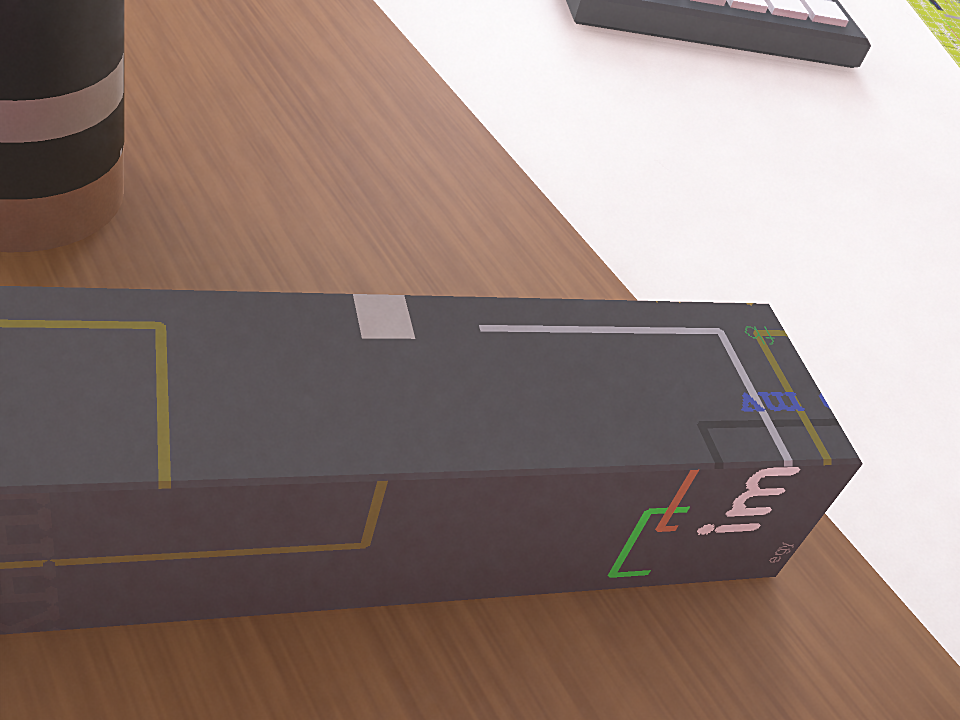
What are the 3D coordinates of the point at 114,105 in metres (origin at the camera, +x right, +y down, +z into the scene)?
(-0.081, -0.056, 0.231)

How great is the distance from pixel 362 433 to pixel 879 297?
0.217 metres

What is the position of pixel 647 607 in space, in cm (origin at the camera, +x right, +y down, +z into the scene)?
(3.3, 4.9, 20.8)

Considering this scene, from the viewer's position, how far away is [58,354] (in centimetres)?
16.6

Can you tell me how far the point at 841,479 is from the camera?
0.645 ft

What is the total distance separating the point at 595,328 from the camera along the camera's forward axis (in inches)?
7.96

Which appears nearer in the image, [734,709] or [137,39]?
[734,709]

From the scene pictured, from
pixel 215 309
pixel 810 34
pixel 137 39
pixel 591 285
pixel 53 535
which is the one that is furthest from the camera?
pixel 810 34

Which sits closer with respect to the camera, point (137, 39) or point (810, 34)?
point (137, 39)

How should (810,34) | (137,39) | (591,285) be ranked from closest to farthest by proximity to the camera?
(591,285)
(137,39)
(810,34)

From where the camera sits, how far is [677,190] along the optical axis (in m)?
0.345

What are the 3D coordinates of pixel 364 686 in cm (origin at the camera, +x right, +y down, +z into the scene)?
(-2.0, 5.7, 18.2)

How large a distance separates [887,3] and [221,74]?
356mm

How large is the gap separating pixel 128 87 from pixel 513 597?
184mm

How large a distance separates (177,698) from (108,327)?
0.205ft

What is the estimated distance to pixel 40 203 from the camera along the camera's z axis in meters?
0.229

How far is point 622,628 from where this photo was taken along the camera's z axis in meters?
0.203

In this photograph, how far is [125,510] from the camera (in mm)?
156

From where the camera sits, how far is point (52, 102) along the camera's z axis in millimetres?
214

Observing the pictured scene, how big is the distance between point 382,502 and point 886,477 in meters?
0.158

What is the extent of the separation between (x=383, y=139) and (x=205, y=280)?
0.270 feet

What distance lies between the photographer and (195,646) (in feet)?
0.590
